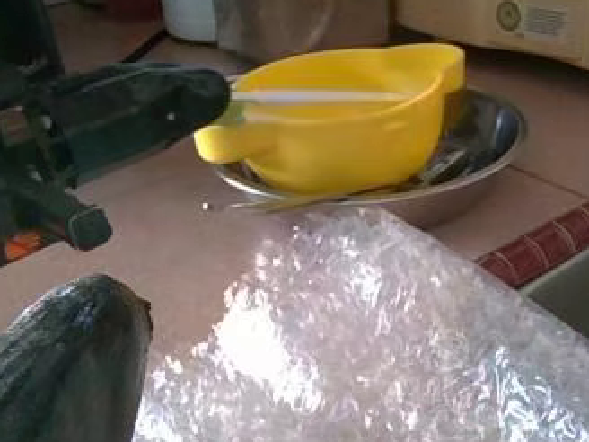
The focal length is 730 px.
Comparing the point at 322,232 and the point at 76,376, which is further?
the point at 322,232

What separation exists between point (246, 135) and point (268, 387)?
144 millimetres

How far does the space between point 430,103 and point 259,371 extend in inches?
6.51

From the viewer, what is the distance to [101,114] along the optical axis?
0.25 m

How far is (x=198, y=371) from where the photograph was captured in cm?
23.3

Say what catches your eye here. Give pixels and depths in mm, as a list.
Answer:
- thin white-and-green stick (315, 94): 358 mm

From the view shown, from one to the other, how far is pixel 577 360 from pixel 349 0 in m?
0.41

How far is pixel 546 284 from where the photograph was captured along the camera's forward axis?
319mm

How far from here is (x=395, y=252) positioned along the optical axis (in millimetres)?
239

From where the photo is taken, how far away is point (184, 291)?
324mm

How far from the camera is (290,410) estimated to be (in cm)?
20.6

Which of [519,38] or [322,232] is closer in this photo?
[322,232]

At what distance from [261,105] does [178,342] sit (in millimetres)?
118

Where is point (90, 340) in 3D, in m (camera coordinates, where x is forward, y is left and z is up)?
(0.080, 0.023, -0.013)

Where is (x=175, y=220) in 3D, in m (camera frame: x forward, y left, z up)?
(0.383, 0.062, 0.000)

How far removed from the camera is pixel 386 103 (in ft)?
1.12

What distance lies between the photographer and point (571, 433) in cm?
16.5

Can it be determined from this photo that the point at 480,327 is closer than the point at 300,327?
Yes
